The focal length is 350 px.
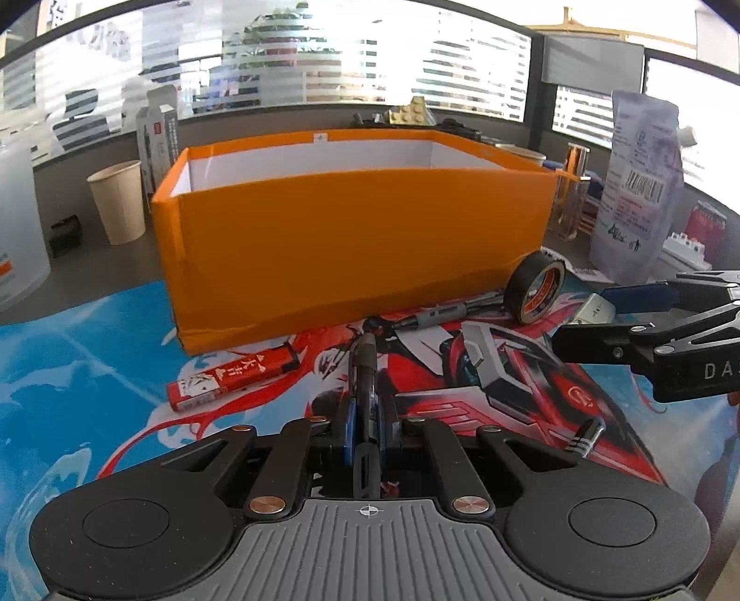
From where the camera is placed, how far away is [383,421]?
0.11 m

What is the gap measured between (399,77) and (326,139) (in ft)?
0.87

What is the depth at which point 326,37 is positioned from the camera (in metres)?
0.41

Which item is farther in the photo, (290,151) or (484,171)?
(290,151)

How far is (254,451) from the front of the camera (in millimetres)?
82

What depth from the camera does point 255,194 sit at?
0.538ft

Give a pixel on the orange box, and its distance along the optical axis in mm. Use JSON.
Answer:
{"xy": [351, 244], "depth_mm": 200}

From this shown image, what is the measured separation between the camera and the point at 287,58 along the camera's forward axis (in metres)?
0.41

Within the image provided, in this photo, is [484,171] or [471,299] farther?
[471,299]

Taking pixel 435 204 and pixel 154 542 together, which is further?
pixel 435 204

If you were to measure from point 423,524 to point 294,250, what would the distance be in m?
0.16

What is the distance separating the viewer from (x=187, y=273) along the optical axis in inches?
6.72

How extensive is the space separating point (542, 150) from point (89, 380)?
0.81m

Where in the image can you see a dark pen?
(365, 370)

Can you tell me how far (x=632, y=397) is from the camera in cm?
18.0

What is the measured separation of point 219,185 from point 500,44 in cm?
58.4

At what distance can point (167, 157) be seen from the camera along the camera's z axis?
1.196 feet

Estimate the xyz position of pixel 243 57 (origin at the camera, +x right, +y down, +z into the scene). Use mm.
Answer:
(-182, -355, 388)

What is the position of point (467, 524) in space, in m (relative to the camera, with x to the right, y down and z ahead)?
(0.018, 0.041, 0.052)
